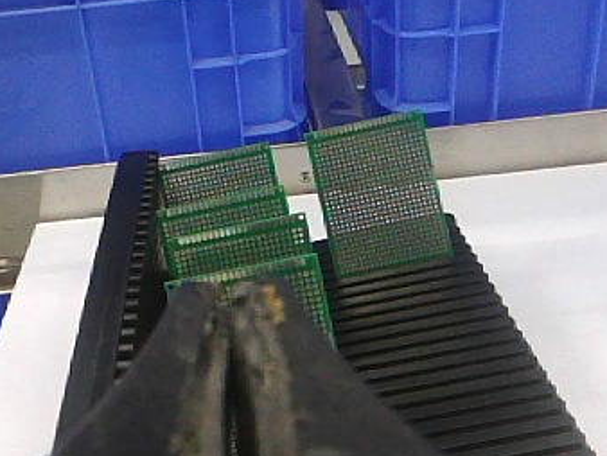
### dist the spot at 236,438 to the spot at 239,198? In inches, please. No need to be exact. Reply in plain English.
The straight-line distance between the spot at 236,438 and the spot at 239,198 is 11 in.

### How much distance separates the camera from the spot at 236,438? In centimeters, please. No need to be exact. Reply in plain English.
Looking through the camera, the spot at 236,438 is about 12 cm away.

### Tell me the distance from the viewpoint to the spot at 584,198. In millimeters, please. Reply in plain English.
In camera coordinates, the spot at 584,198 has a depth of 571 mm.

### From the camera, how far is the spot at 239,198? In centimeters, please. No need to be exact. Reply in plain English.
The camera sees the spot at 239,198 at a depth of 40 cm.

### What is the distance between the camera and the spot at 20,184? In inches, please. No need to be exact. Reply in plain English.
The estimated depth of the spot at 20,184 from the camera is 23 in.

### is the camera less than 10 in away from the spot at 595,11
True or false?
false

